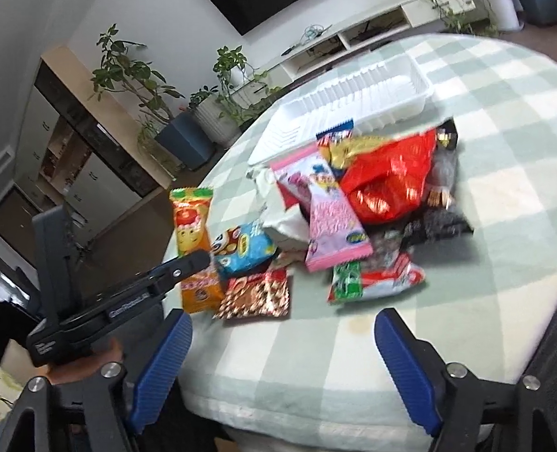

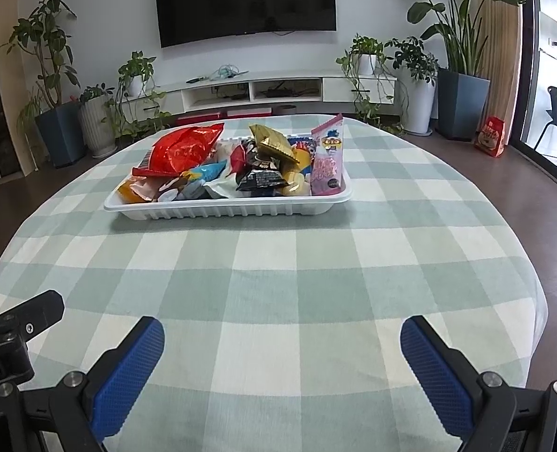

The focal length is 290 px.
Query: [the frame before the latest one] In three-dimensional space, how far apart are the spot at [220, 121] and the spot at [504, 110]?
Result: about 92.8 inches
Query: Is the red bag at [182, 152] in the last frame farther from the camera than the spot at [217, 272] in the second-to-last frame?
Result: yep
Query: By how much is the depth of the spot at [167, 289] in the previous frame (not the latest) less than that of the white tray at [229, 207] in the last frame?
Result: 2.3 inches
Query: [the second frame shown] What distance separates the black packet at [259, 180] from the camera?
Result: about 11.1 inches
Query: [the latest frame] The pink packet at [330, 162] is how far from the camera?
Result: about 11.4 inches
